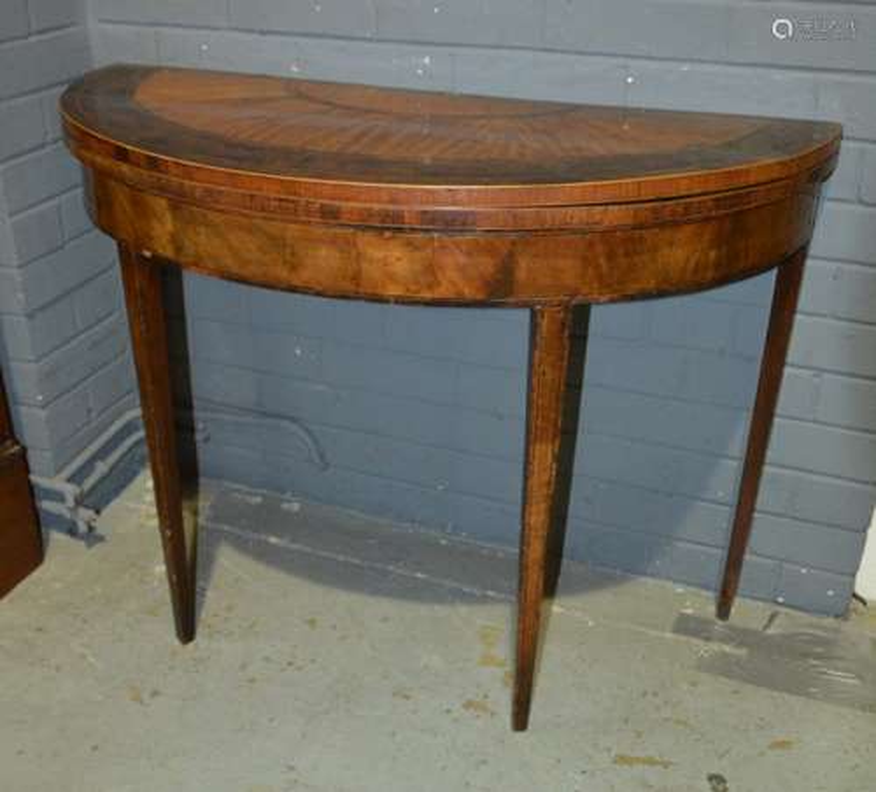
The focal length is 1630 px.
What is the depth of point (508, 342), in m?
2.638
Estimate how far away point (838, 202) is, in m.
2.347
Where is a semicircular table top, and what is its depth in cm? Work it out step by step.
Position in the image: (424, 139)
Edges: (67, 123), (834, 155)
Apparent size = √((834 − 67)² + (155 − 123)²) = 768 px
Actual size ≈ 97.9 cm
Depth = focal length × actual size / apparent size = 1630 × 97.9 / 768 = 207.8 cm
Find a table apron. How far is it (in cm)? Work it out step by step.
Position in the image: (454, 254)
Edges: (97, 223), (796, 249)
Apparent size = √((796 − 97)² + (249 − 223)²) = 699 px
Actual size ≈ 84.4 cm
Depth = focal length × actual size / apparent size = 1630 × 84.4 / 699 = 196.8 cm
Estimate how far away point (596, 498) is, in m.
2.732
